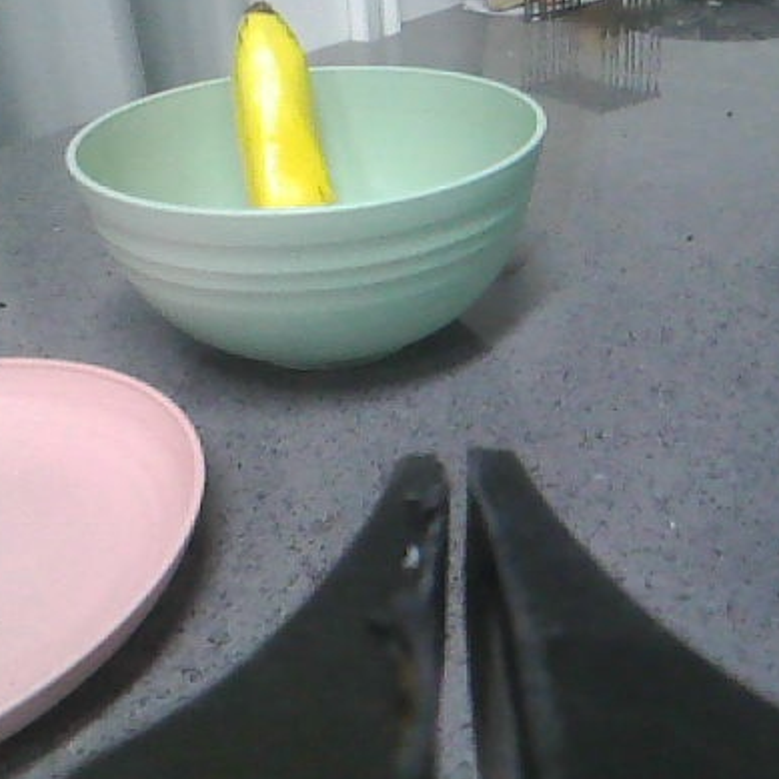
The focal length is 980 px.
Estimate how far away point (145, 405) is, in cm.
35.3
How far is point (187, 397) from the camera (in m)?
0.397
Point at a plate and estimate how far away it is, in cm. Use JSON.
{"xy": [3, 505], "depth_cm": 33.5}
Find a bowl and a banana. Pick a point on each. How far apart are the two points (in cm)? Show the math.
Bowl: at (355, 279), depth ≈ 34.6 cm
Banana: at (287, 175), depth ≈ 45.4 cm
Offset across the image ≈ 6.5 cm
Depth offset = 45.4 - 34.6 = 10.8 cm
Distance = sqrt(offset across the image^2 + depth offset^2) = sqrt(6.5^2 + 10.8^2) = 12.6 cm
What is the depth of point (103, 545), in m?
0.314
